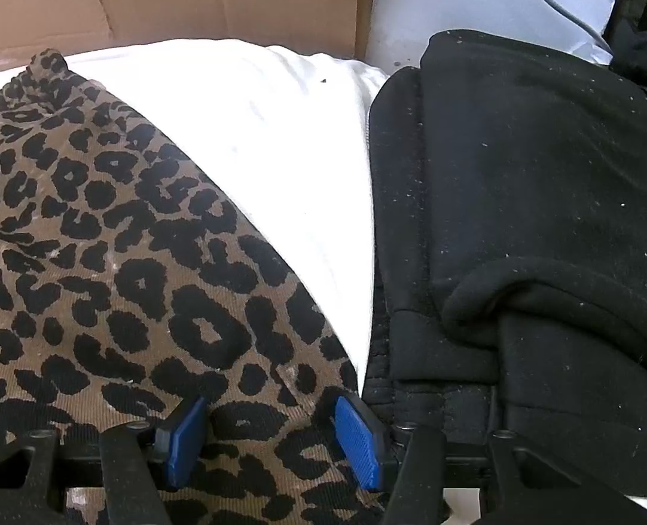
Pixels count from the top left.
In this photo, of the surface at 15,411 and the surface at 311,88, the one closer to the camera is the surface at 15,411.
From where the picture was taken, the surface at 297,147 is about 230 millimetres away.
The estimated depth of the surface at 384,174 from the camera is 224 millimetres.
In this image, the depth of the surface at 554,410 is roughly 148 millimetres.
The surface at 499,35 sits 305 millimetres from the camera.
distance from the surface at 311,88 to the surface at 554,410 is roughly 236 millimetres
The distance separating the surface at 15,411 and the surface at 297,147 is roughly 185 millimetres.
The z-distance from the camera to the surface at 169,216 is 200 millimetres.
